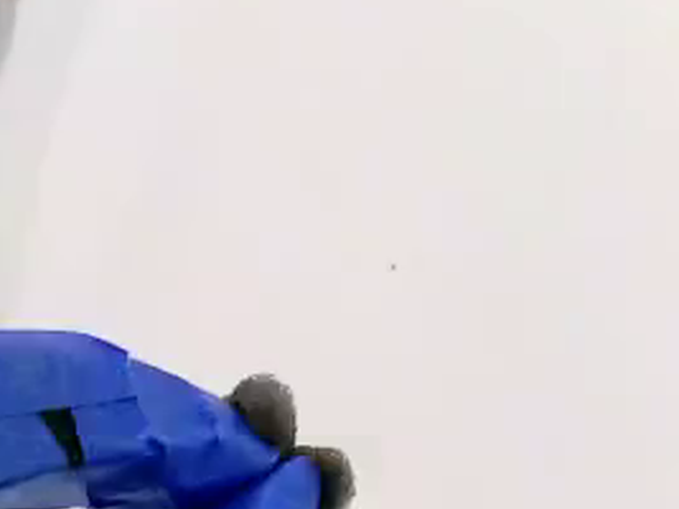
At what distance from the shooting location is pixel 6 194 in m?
0.292

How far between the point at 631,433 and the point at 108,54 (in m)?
0.183

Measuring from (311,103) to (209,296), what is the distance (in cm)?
3.9

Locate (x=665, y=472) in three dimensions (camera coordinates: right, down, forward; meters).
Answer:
(0.036, 0.024, 0.126)

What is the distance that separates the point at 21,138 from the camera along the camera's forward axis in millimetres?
299

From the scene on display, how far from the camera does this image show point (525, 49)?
0.557 feet

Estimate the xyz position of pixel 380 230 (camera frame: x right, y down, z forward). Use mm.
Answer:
(6, -4, 177)

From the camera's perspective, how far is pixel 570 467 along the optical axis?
0.135 m

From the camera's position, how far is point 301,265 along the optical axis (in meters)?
0.189

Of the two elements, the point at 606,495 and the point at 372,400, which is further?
the point at 372,400

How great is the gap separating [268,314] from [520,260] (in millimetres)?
52

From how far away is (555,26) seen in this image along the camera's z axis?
167 millimetres

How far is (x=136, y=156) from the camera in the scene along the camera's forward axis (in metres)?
0.247

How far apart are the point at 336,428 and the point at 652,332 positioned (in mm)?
52

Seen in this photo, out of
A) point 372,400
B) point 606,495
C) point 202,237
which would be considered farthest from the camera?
point 202,237

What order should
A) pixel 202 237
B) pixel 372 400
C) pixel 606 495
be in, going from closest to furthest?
pixel 606 495, pixel 372 400, pixel 202 237

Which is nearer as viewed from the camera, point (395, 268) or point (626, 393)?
point (626, 393)

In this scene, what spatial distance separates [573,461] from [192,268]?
0.098m

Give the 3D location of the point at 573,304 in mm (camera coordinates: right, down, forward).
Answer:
(30, 6, 144)

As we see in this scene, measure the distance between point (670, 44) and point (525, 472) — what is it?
0.058 m

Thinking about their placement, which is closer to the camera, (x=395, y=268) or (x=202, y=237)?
(x=395, y=268)

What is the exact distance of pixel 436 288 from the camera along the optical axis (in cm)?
16.3

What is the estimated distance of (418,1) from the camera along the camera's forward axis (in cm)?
19.3
